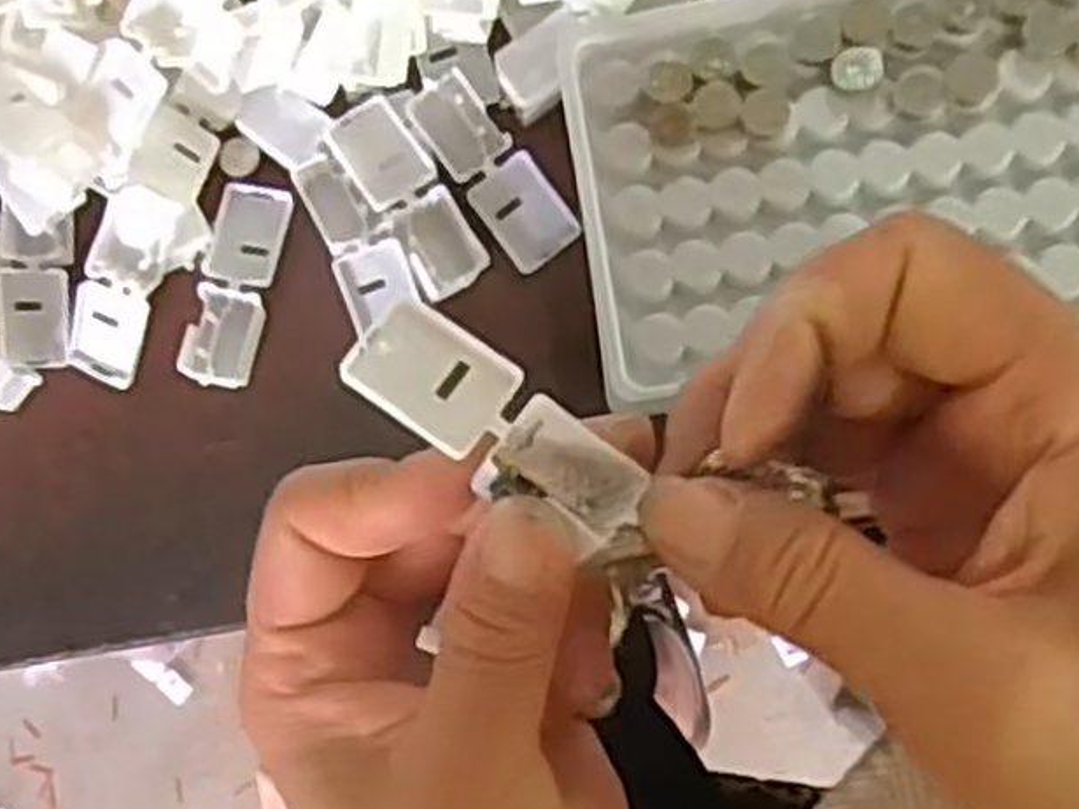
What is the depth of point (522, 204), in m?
0.336
